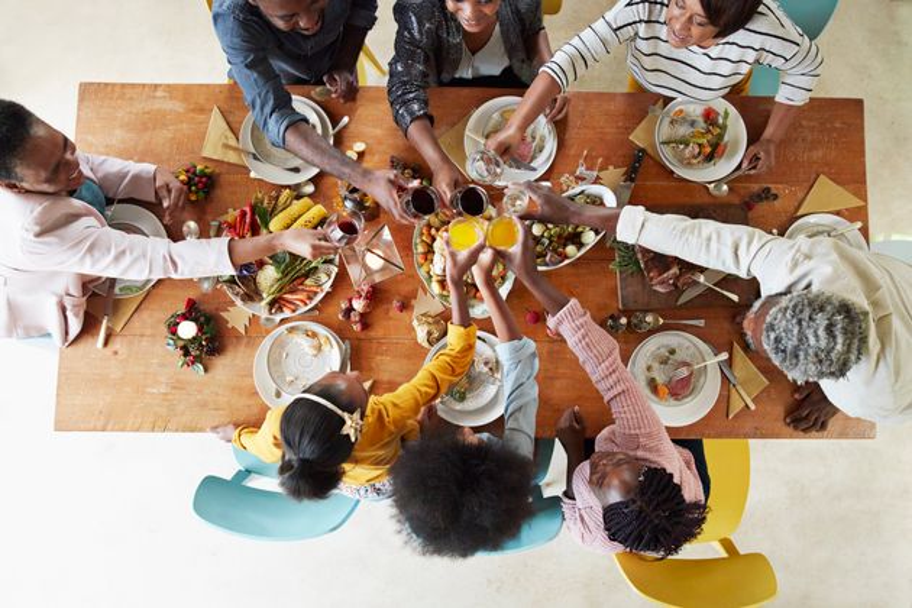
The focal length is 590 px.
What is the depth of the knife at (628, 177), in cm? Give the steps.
Edges: (639, 147), (618, 206)
Physical size across the line of sight: about 21.1 cm
Size in the image = sqrt((639 - 618)^2 + (206 - 147)^2) = 63 px
Distance = focal length * physical size / size in the image = 590 * 21.1 / 63 = 197.6 cm
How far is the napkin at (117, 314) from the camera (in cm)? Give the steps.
Edges: (87, 301), (144, 301)
Physical size across the line of sight: about 19.3 cm
Size in the image = 144 - 87 = 57 px
Distance = focal length * physical size / size in the image = 590 * 19.3 / 57 = 199.8 cm
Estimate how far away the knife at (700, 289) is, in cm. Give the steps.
Edges: (675, 300), (725, 274)
Physical size across the line of sight: about 18.5 cm
Size in the image = sqrt((725 - 675)^2 + (300 - 274)^2) = 56 px
Distance = focal length * physical size / size in the image = 590 * 18.5 / 56 = 194.9 cm
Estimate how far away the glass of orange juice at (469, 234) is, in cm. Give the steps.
Edges: (447, 234), (484, 234)
Physical size across the line of sight: about 12.0 cm
Size in the image = 484 - 447 = 37 px
Distance = focal length * physical size / size in the image = 590 * 12.0 / 37 = 191.4 cm
